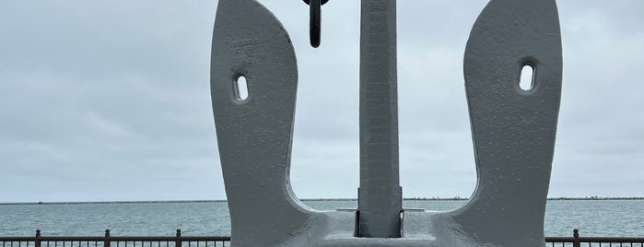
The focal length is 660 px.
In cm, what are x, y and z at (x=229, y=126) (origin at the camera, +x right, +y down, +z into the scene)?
(-62, 2, 441)

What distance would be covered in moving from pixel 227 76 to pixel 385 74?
3.50 feet

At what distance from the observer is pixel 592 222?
3716 centimetres

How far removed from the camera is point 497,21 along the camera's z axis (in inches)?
165

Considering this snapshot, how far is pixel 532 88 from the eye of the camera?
418 cm

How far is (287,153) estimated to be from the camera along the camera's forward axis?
14.3ft

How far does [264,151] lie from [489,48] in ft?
5.22

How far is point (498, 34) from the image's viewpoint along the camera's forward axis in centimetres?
416

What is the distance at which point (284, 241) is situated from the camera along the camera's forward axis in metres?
4.39

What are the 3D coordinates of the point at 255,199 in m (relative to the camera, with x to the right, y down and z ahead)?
(-0.44, 0.51, 4.39)

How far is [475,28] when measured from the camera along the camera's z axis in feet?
13.8

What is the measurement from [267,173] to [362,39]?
3.57ft

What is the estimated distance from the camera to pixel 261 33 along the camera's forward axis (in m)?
4.39

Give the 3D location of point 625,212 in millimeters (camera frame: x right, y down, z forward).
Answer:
(27615, 8100, 59969)

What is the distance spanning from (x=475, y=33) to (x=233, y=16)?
1615 millimetres

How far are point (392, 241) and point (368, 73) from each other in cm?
109

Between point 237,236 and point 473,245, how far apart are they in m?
1.57

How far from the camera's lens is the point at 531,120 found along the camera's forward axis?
13.6 ft
